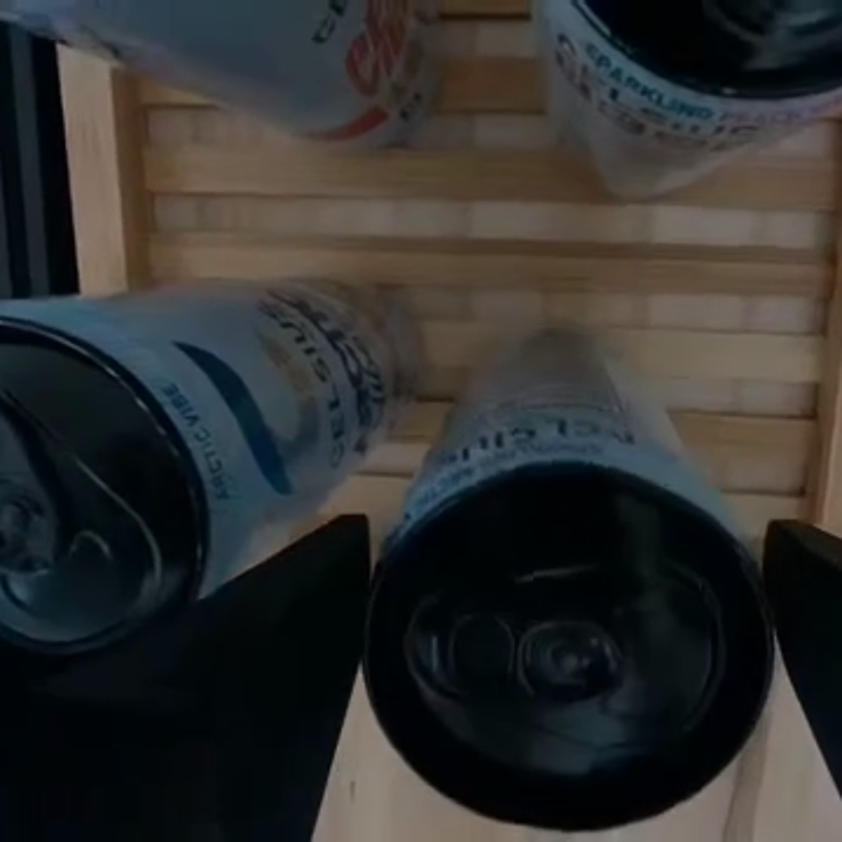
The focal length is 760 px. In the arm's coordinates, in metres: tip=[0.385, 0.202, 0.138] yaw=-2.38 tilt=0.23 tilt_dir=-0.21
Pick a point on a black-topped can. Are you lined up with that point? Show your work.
Black-topped can: at (564, 637)
Going straight down, the gripper lands at: (589, 560)
Offset right in the picture ≈ -0.003 m
Offset up in the picture ≈ -0.007 m
Picture right, in the arm's axes = (cos(yaw), sin(yaw)) = (cos(-2.38), sin(-2.38)) = (-0.724, -0.690)
Picture up, in the arm's axes = (-sin(yaw), cos(yaw)) = (0.690, -0.724)
Move = offset right · picture right + offset up · picture up = -0.003 · (-0.724, -0.690) + (-0.007) · (0.690, -0.724) = (-0.003, 0.007) m
Goal = tip + move = (0.385, 0.202) + (-0.003, 0.007) = (0.382, 0.209) m
Length of the move = √((-0.003)² + 0.007²) = 0.008 m
Lined up (within 0.02 m)? 0.008 < 0.02, so yes
